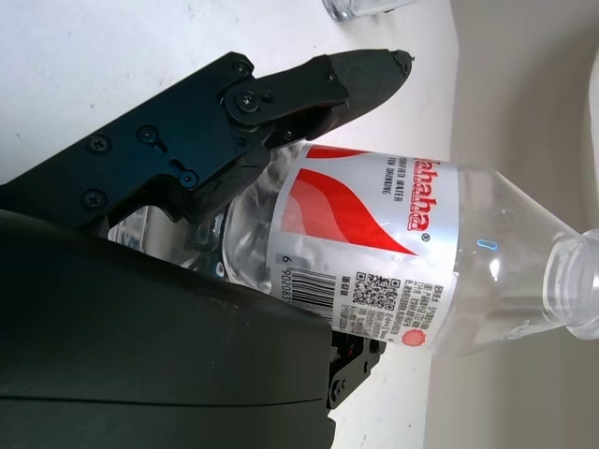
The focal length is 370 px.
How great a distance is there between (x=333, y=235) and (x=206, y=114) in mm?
41

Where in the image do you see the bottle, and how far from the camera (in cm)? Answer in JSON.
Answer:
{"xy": [393, 243], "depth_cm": 9.1}

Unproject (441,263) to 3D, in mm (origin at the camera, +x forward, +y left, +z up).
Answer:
(89, -32, -9)

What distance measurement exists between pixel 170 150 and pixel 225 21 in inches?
6.80

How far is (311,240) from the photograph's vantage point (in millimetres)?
94

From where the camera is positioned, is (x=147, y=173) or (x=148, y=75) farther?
(x=148, y=75)

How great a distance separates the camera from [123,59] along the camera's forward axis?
162 mm

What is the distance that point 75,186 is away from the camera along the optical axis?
66 millimetres

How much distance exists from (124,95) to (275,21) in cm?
13.4

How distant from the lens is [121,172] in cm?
7.0

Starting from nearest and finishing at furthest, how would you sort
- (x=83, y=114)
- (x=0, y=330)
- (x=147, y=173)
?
(x=0, y=330) < (x=147, y=173) < (x=83, y=114)

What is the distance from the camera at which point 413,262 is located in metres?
0.090

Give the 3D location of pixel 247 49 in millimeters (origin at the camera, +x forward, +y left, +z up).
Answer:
(227, 37, 109)

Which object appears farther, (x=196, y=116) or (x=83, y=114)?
(x=83, y=114)

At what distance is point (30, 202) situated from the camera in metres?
0.063

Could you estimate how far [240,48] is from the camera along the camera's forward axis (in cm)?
22.1

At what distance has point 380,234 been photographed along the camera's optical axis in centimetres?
9.2
